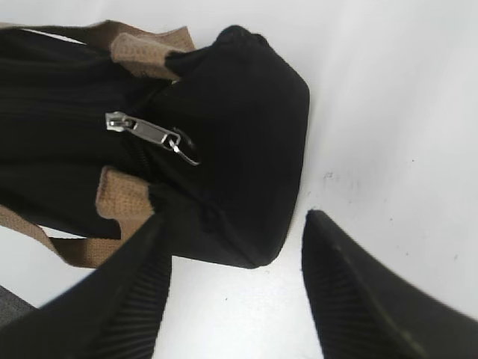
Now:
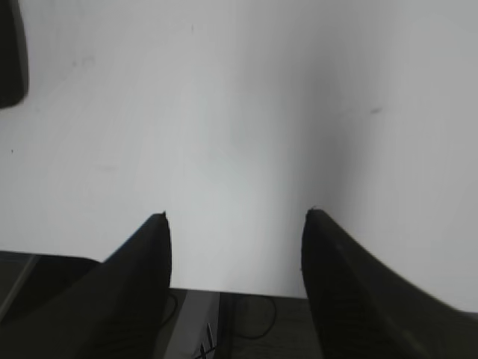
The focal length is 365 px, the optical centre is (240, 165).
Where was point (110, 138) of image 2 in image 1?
hidden
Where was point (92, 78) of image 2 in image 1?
hidden
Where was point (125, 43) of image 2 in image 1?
[383, 234]
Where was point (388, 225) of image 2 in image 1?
out of view
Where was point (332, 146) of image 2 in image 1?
out of view
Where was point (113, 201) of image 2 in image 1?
out of view
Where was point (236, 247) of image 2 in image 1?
out of view
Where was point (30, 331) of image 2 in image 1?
on the gripper
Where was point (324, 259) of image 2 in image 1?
on the gripper
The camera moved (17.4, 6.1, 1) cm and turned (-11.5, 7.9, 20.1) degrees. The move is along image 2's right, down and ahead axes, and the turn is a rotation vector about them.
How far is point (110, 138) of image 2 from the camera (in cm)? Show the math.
Same point in image 1: hidden, so can't triangulate
Estimated depth ≈ 33.1 cm
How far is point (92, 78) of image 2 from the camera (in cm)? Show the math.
Same point in image 1: hidden, so can't triangulate
Estimated depth ≈ 31.9 cm
